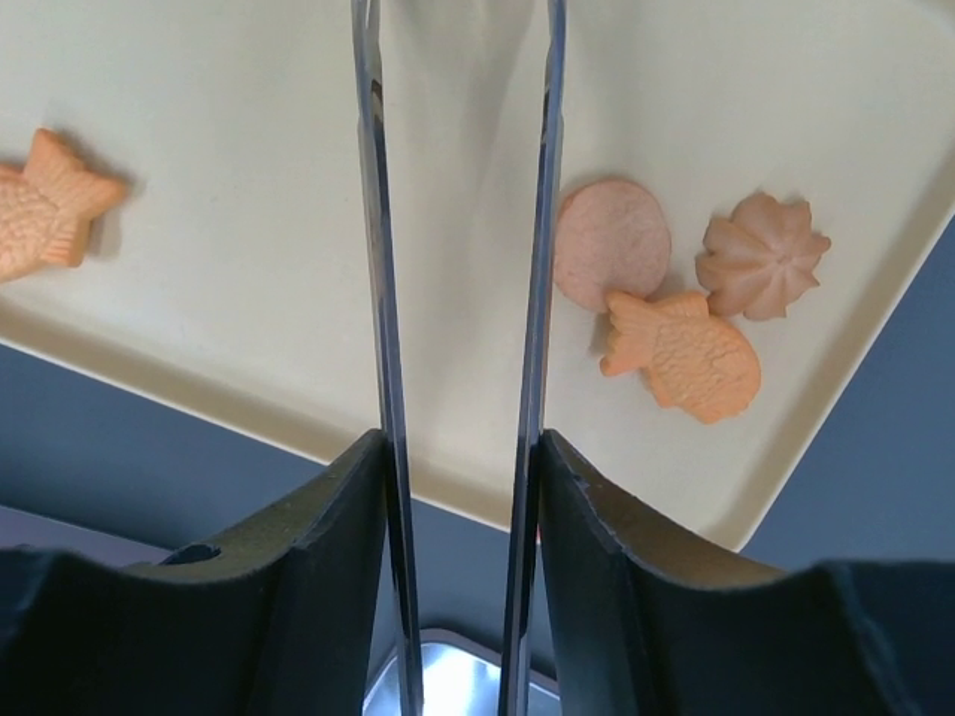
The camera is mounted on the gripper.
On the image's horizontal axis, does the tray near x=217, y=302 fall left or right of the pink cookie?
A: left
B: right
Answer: A
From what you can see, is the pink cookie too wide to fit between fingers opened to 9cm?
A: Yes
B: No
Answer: B
